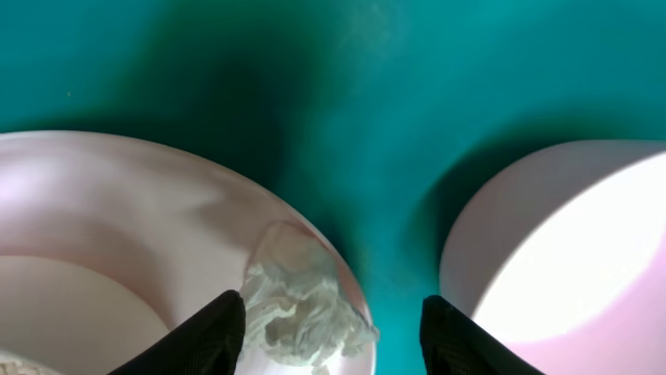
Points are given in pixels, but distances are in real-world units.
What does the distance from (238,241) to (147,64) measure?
64 mm

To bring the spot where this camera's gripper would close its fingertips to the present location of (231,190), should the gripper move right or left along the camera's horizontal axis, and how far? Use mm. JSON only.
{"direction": "left", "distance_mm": 33}

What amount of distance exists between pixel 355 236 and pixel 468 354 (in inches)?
2.88

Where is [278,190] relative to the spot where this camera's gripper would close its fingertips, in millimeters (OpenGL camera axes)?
(-19, 33, -29)

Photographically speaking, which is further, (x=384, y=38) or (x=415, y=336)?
(x=415, y=336)

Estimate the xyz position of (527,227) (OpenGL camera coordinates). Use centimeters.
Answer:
(5.0, -1.0, -8.7)

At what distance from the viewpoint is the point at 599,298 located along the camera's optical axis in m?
0.152

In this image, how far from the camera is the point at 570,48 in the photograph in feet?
0.377

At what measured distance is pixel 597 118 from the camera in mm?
125

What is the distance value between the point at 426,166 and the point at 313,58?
0.056 metres

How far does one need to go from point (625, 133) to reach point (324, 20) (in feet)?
0.400

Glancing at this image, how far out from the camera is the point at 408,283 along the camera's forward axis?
14.6cm

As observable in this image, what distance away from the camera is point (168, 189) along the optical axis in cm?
11.1

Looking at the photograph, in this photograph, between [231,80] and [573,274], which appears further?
[573,274]

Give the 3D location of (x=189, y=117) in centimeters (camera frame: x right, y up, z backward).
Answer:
(-4.8, 2.4, -11.1)

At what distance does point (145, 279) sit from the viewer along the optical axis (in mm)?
125

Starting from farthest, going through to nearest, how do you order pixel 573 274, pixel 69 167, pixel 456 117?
pixel 573 274, pixel 456 117, pixel 69 167

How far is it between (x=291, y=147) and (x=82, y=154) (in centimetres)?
6.2

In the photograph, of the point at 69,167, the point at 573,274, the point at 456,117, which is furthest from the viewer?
the point at 573,274

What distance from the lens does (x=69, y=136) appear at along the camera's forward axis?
0.091 metres

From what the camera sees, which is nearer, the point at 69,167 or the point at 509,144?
the point at 69,167

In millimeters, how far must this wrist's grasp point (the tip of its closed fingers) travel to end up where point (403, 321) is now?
72

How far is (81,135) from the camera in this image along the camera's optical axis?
3.62 inches

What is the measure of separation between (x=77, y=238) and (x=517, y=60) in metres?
0.163

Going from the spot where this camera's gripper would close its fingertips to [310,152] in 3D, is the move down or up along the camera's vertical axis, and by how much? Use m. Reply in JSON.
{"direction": "up", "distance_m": 0.046}

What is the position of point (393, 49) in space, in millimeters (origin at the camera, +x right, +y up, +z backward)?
(19, 45, -110)

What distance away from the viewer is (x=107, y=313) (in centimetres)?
11.6
